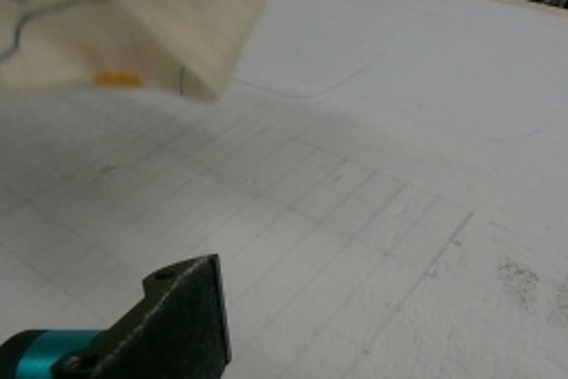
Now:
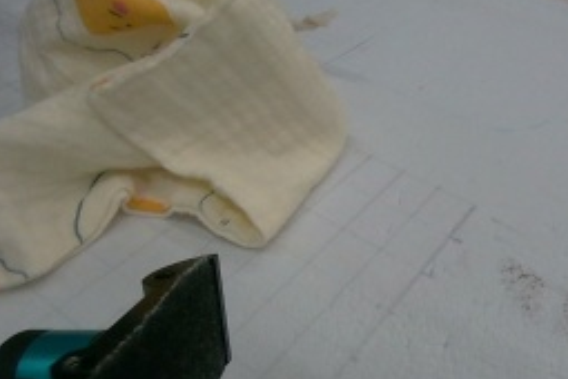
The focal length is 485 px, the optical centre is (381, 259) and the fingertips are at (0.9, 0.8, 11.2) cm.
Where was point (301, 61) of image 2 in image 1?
[307, 88]
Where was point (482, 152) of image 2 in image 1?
[478, 162]
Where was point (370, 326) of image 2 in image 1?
[380, 322]
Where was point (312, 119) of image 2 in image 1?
[320, 141]
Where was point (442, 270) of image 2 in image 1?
[444, 270]
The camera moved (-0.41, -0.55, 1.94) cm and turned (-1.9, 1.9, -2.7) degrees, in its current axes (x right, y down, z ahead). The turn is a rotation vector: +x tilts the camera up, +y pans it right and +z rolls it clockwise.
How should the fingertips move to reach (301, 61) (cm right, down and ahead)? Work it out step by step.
Same point in image 1: (307, 88)
Lens distortion: small
With the camera's turn undone = (307, 88) rotated by (1.9, -1.9, 2.7) degrees = (298, 65)
Shift in y = 65 - 61 = 4 px, too small to triangulate
Depth by eye ≈ 20.6 cm
Right of the camera = (x - centre x) × depth / focal length = (301 - 381) × 20.6 / 485 = -3.4 cm
Down from the camera = (y - centre y) × depth / focal length = (61 - 259) × 20.6 / 485 = -8.4 cm
Offset = (right, down, depth) - fingertips = (-3.4, -8.4, 20.6) - (0.9, 0.8, 11.2) = (-4.3, -9.2, 9.4) cm
Between the fingers? no
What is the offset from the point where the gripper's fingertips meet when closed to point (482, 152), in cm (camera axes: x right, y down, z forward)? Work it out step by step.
Same point in image 1: (478, 162)
Lens distortion: small
With the camera's turn undone = (478, 162) rotated by (1.9, -1.9, 2.7) degrees = (467, 150)
Shift in x = 467 - 482 = -15 px
Pixels from centre = 467 - 381 = 86 px
Depth = (focal length × move right - pixels from centre × move ahead) / shift = (485 × (-0.41) - 86 × 1.94) / (-15) = (-198.85 - 166.84) / (-15) = -365.69 / (-15) = 24.4 cm
Right of the camera = (x - centre x) × depth / focal length = (482 - 381) × 24.4 / 485 = 5.1 cm
Down from the camera = (y - centre y) × depth / focal length = (152 - 259) × 24.4 / 485 = -5.4 cm
Offset = (right, down, depth) - fingertips = (5.1, -5.4, 24.4) - (0.9, 0.8, 11.2) = (4.2, -6.2, 13.2) cm
Between the fingers? no
